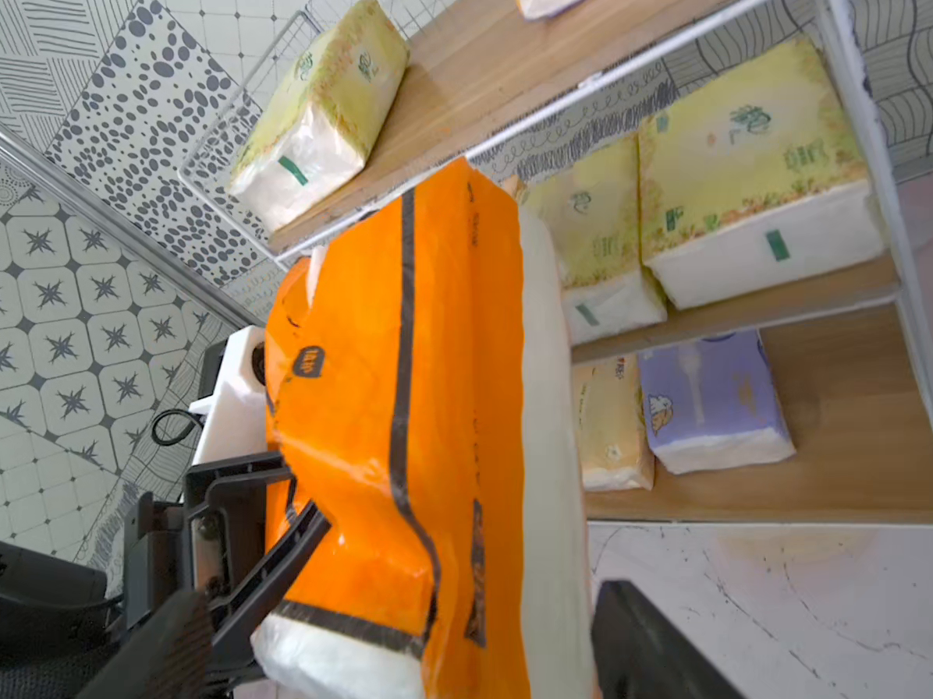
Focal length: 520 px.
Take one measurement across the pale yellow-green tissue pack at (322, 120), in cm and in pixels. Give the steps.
Physical size ≈ 14.7 cm
Edge pixels: (265, 224), (383, 12)
Size in the image = √((383 − 265)² + (224 − 12)²) = 243 px
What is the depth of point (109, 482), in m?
0.799
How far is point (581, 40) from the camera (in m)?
0.208
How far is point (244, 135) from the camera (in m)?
0.711
